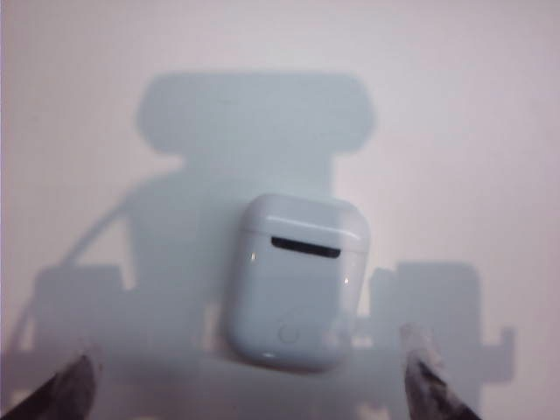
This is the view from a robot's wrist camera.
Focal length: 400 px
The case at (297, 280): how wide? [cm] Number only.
4.3
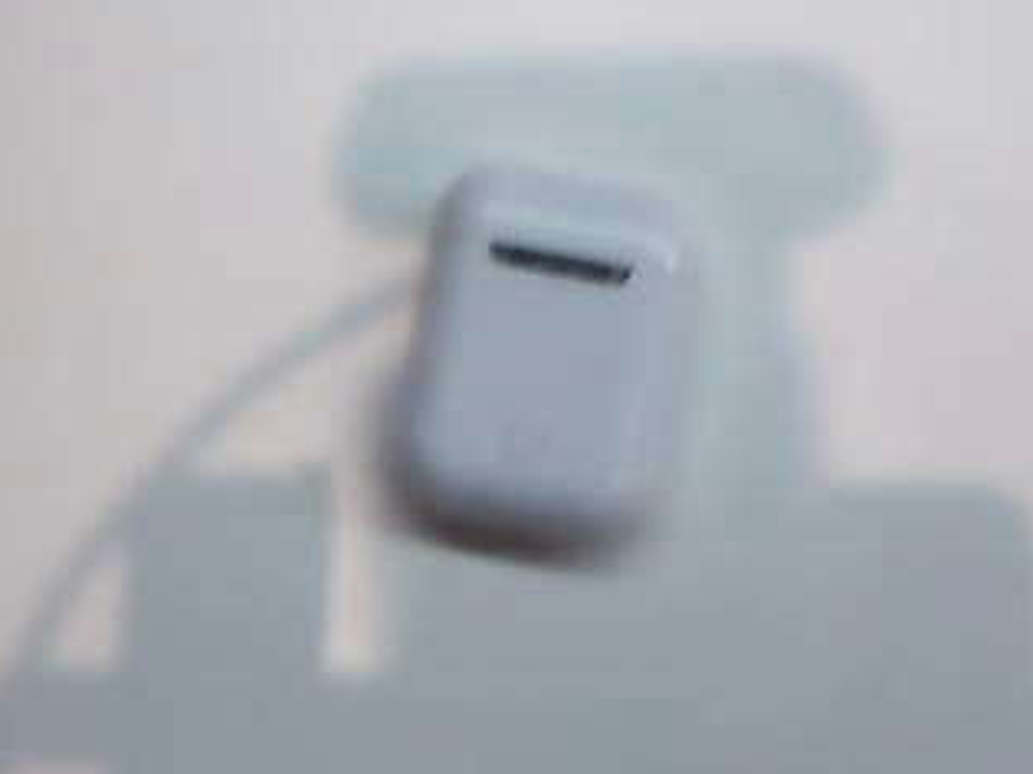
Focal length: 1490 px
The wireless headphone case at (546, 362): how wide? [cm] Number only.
4.3
